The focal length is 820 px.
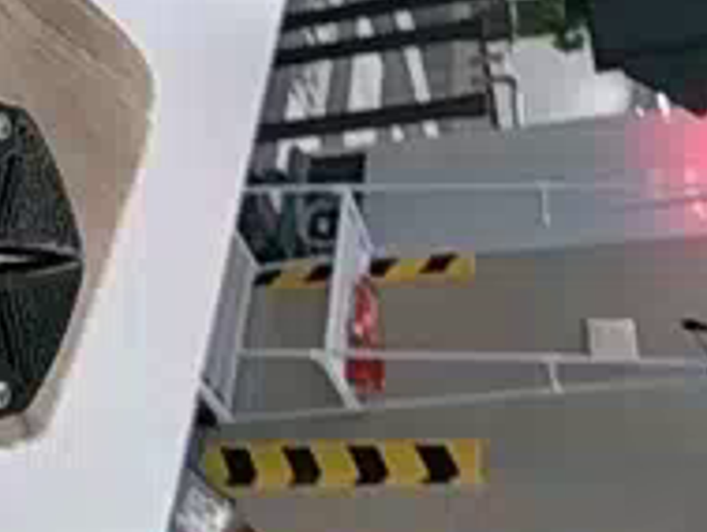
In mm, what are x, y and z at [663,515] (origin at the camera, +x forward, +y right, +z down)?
(2287, 873, 700)

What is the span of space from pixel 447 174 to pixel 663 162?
686 millimetres

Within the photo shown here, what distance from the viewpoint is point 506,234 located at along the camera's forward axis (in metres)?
2.522

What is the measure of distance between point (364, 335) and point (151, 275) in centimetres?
172.5

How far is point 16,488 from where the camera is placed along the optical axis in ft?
1.225

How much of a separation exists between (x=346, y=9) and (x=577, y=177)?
93.5cm

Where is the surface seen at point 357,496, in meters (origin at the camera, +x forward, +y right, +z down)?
(2.346, 0.010, 0.662)

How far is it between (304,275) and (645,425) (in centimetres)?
113.0

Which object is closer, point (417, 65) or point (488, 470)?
point (488, 470)

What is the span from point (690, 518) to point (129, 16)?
227.0cm

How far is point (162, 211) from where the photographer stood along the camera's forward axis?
0.518 meters

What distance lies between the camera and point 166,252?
20.35 inches

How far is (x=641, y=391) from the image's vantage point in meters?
2.114

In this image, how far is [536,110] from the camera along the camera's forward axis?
883.8cm

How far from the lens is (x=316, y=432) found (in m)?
2.281

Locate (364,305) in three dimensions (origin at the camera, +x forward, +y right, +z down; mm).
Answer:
(2227, 30, 107)

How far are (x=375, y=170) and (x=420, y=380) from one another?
852 mm

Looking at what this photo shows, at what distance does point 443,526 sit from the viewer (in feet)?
8.135

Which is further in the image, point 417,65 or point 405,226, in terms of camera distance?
point 417,65

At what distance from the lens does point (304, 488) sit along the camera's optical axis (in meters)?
2.291

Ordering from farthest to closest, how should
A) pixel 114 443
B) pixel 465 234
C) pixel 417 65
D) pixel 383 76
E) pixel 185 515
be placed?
1. pixel 417 65
2. pixel 383 76
3. pixel 465 234
4. pixel 185 515
5. pixel 114 443

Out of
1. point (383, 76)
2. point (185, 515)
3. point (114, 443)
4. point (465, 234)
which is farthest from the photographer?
point (383, 76)

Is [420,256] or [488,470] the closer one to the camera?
[488,470]
